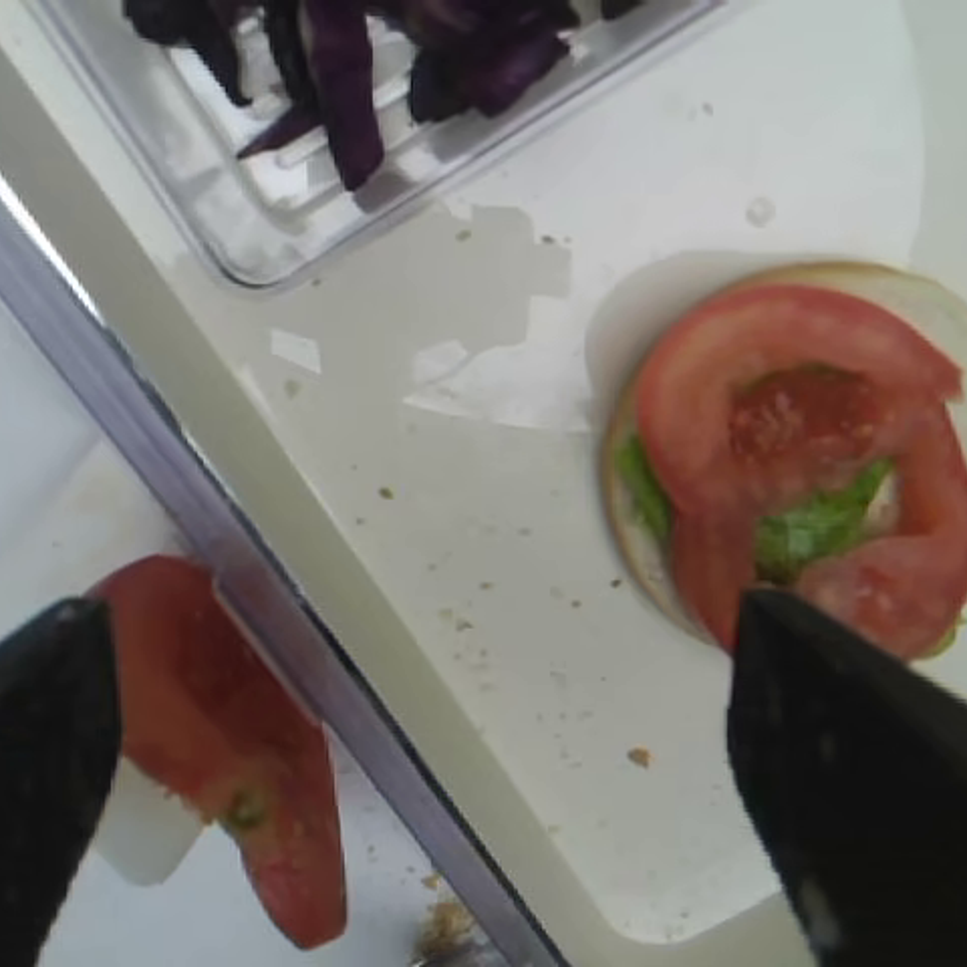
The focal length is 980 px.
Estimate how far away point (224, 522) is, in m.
0.209
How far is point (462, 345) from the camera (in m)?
0.217
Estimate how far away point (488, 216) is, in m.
0.208
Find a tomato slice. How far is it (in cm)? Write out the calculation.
Pixel: (212, 726)
Edge pixels: (107, 581), (346, 908)
Apparent span = √((346 − 107)² + (908 − 581)²) = 405 px
Actual span ≈ 8.5 cm
Distance from the camera = focal length × actual span / apparent span = 980 × 8.5 / 405 = 20.6 cm
